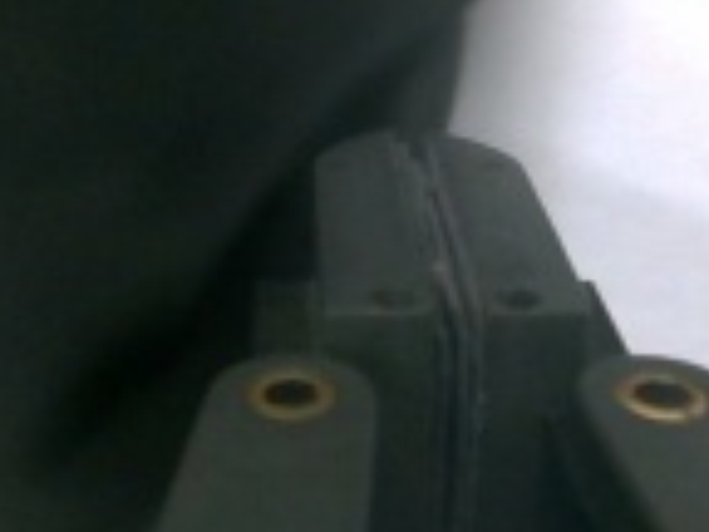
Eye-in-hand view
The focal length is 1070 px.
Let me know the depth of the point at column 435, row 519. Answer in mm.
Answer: about 82 mm
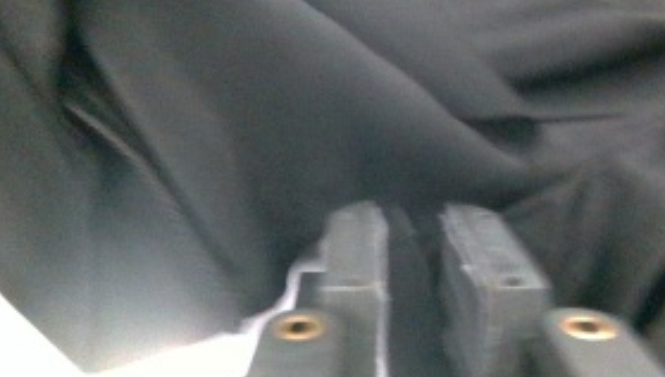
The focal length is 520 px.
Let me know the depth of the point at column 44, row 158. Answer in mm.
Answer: about 110 mm
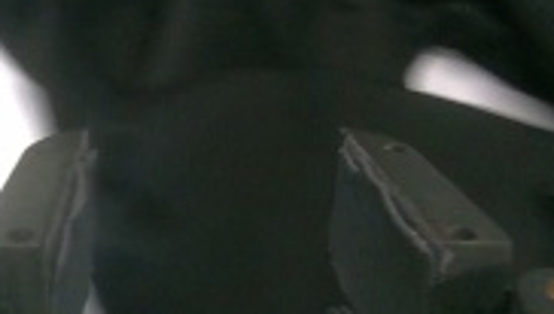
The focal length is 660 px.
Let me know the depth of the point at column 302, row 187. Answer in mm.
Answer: about 187 mm
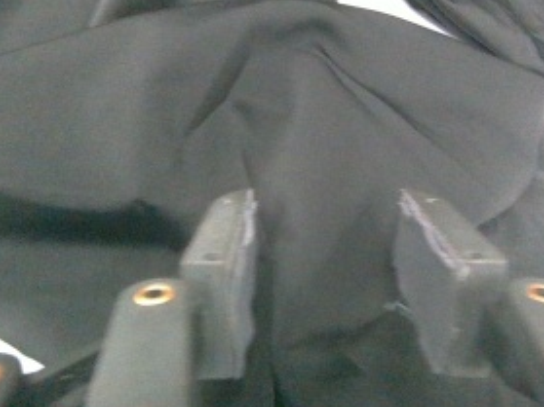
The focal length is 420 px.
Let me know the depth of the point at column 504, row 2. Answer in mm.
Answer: about 198 mm
